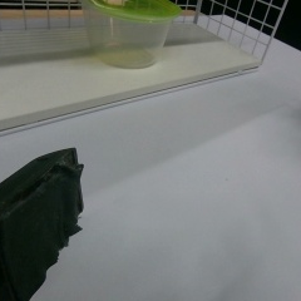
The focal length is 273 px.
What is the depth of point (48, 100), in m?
0.225
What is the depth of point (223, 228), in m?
0.187
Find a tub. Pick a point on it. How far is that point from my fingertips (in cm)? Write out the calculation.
Where the fingertips would meet: pixel (211, 168), depth ≈ 11.4 cm
Tub: pixel (125, 30), depth ≈ 26.7 cm
Forward = object depth - fingertip depth = 26.7 - 11.4 = 15.3 cm
Right of the fingertips ≈ -7.1 cm
Down from the fingertips ≈ -12.6 cm
Distance = sqrt(forward^2 + right^2 + down^2) = sqrt(15.3^2 + (-7.1)^2 + (-12.6)^2) = 21.1 cm
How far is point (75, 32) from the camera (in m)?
0.340
